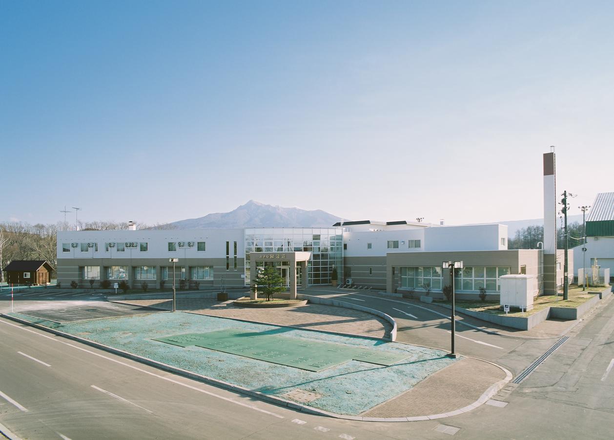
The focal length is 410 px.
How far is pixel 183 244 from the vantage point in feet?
177

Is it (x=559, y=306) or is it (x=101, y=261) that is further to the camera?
(x=101, y=261)

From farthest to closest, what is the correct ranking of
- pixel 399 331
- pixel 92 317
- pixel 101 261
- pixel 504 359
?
pixel 101 261 → pixel 92 317 → pixel 399 331 → pixel 504 359

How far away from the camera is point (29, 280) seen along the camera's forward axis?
6362 centimetres

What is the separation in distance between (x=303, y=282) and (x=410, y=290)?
13.1 m

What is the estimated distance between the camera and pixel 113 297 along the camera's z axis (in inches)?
1804

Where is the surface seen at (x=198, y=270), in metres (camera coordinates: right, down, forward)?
(-14.39, 6.70, 53.88)

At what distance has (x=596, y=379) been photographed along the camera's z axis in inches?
669

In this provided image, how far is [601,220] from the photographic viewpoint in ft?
216

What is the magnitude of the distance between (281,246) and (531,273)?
2840cm

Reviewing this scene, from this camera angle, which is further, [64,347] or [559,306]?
[559,306]

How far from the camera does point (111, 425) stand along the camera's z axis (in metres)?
12.1

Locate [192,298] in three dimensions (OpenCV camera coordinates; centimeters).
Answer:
(-1279, 871, 4522)

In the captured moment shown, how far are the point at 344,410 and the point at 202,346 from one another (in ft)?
36.6

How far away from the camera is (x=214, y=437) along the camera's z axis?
1129cm

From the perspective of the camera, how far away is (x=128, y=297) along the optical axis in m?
45.8

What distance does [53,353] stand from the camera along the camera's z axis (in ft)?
69.6

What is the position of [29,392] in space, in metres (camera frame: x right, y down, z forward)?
(-10.35, 6.42, 15.13)

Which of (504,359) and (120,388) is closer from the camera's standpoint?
(120,388)

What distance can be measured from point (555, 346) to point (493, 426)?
44.2ft

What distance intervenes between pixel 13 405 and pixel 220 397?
692 cm

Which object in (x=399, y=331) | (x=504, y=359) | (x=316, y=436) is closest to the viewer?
(x=316, y=436)

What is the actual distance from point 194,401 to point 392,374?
26.2ft
